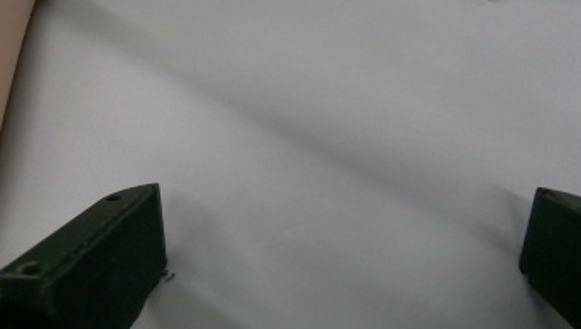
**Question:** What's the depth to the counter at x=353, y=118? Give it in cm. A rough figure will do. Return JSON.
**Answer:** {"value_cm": 12}

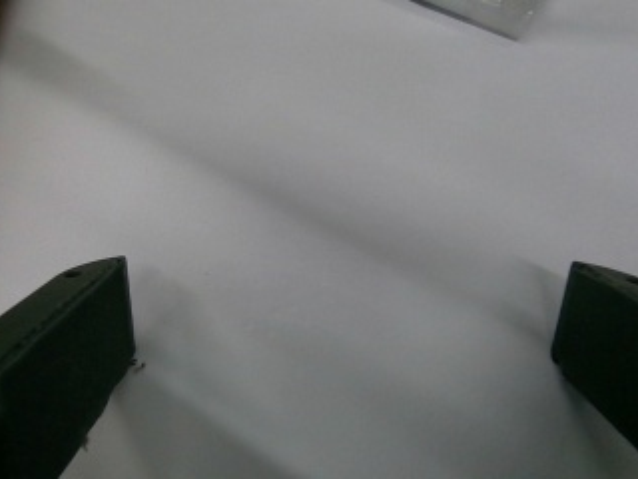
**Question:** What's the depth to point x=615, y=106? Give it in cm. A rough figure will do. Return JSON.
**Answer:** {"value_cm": 14}

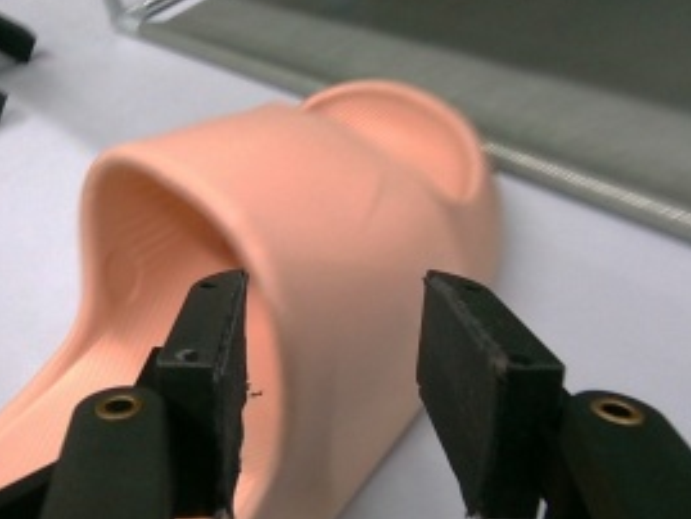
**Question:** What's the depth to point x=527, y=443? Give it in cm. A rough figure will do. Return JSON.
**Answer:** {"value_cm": 7}

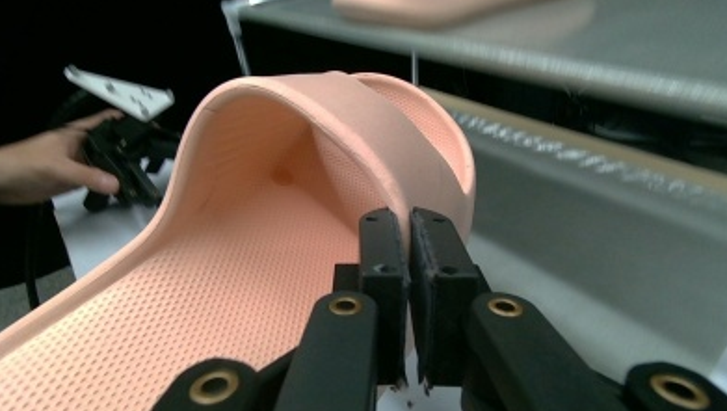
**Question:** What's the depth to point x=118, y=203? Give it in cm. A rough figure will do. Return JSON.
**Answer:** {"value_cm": 48}

